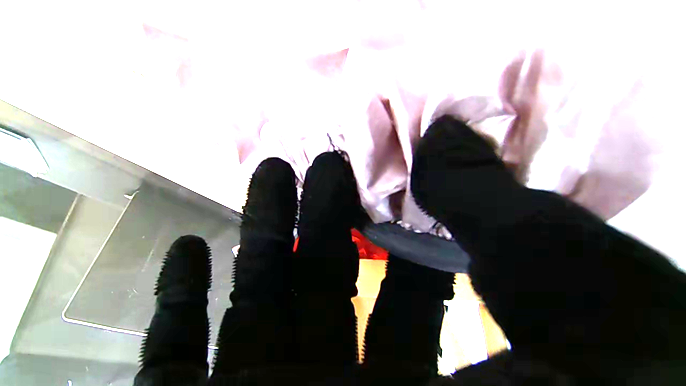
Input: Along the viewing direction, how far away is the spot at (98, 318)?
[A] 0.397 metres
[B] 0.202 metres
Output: A
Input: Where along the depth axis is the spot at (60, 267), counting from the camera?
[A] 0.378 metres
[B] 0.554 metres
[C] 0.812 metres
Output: A
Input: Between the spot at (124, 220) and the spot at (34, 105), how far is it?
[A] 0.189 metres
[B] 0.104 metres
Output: A
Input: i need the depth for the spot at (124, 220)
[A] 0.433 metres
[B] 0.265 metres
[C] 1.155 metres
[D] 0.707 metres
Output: A
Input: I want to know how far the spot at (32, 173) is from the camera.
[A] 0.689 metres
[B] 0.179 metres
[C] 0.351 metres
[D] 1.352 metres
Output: C
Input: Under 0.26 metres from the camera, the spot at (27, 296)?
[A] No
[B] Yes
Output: A
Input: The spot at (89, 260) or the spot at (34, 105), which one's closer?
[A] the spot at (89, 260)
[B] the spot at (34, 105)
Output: B
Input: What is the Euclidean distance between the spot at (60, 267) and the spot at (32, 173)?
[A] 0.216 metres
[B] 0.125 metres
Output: B
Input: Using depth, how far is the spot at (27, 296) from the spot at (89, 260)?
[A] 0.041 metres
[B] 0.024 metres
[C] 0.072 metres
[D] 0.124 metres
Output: C
